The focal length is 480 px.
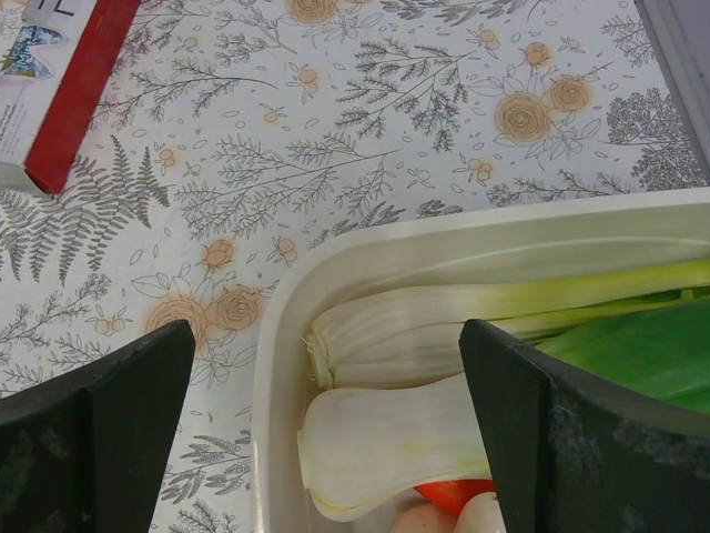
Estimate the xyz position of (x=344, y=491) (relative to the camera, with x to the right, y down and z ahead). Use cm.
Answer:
(-0.5, 10.3, 21.8)

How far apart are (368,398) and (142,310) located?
0.163 m

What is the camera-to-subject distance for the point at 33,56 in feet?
0.973

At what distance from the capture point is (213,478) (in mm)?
279

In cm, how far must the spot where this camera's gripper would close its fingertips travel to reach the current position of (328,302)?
11.2

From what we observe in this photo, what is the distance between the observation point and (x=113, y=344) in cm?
29.6

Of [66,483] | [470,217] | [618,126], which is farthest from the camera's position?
[618,126]

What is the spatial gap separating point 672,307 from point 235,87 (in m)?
0.307

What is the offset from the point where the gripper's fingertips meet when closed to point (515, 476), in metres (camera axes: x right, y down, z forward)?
(0.046, 0.028, -0.039)

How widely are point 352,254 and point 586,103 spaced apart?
231 millimetres

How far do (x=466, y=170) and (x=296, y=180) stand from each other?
11.8cm

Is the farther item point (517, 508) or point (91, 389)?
point (517, 508)

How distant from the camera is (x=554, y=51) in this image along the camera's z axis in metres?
0.365

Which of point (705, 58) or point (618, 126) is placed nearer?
point (618, 126)

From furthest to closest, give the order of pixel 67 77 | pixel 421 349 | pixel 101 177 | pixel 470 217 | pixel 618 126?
pixel 618 126 > pixel 101 177 > pixel 67 77 > pixel 421 349 > pixel 470 217

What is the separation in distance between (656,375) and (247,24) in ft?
1.140

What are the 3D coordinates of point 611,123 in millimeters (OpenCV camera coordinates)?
(182, -102, 351)

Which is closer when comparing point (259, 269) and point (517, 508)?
point (517, 508)

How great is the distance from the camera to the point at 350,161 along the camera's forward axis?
0.335 metres

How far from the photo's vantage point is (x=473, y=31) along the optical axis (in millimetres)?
367

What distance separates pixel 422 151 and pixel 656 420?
286 mm

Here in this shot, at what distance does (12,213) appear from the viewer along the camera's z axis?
12.41 inches

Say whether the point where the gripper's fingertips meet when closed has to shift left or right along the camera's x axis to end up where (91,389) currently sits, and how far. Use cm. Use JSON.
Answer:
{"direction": "left", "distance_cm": 4.0}

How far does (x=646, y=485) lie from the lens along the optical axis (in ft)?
0.214

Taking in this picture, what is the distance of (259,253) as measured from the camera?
1.035 feet

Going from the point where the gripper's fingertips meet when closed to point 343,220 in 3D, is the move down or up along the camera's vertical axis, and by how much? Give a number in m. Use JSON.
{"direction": "up", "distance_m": 0.051}

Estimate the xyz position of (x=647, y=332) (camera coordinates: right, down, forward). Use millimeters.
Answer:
(140, 32, 236)
